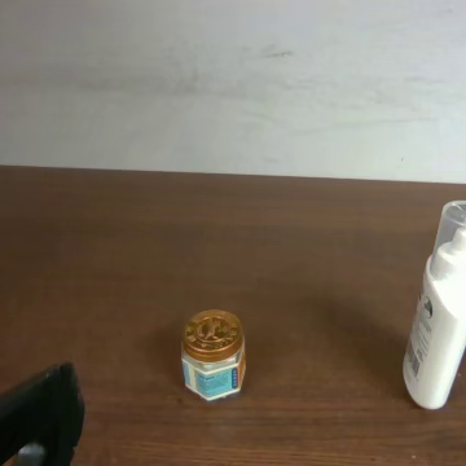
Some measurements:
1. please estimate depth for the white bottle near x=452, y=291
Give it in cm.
23.9 cm
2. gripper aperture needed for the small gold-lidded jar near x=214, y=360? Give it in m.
0.040 m
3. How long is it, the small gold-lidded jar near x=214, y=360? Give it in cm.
5.9 cm
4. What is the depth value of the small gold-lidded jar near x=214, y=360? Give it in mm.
266 mm
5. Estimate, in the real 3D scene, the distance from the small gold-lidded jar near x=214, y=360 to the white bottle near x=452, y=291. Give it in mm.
151 mm
